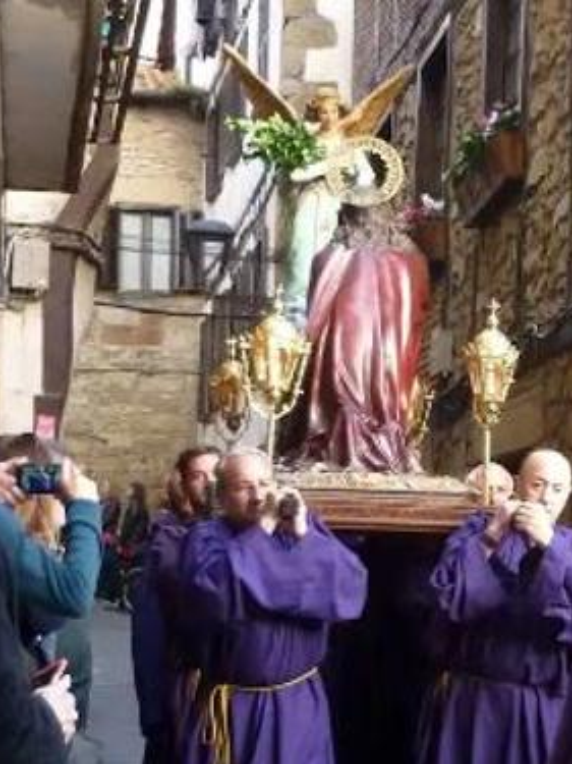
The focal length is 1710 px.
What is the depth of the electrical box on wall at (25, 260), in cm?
1110.9
